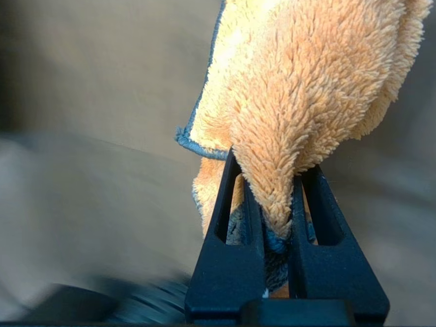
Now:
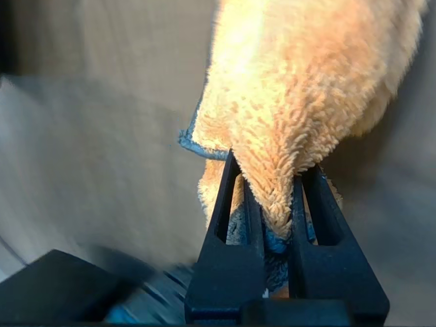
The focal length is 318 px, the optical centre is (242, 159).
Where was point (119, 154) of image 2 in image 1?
[106, 189]
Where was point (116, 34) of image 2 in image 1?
[95, 97]
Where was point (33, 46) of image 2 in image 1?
[28, 110]
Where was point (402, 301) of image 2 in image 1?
hidden
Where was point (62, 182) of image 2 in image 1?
[59, 221]
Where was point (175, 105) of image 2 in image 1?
[145, 146]
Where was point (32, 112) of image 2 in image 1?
[29, 163]
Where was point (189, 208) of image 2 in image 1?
[168, 226]
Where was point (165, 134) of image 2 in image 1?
[141, 169]
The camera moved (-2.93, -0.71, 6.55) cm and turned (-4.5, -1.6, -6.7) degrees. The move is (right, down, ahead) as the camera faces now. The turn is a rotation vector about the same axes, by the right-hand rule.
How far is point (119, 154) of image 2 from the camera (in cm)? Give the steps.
In image 1: (106, 189)
Lens distortion: small
Without the rotation = (106, 189) rotated by (4.5, 1.6, 6.7) degrees = (116, 148)
Disparity in y = 148 - 154 = -6 px, too small to triangulate
Estimated depth ≈ 29.4 cm
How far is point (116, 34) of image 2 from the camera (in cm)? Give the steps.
In image 1: (95, 97)
Lens distortion: small
Without the rotation = (95, 97) rotated by (4.5, 1.6, 6.7) degrees = (112, 55)
Disparity in y = 55 - 34 = 21 px
Pixels from centre = 55 - 159 = -104 px
Depth = (focal length · move down - pixels from centre · move ahead) / disparity = (318 · (-0.71) - (-104) · 6.55) / 21 = (-225.78 - (-681.2)) / 21 = 455.42 / 21 = 21.7 cm
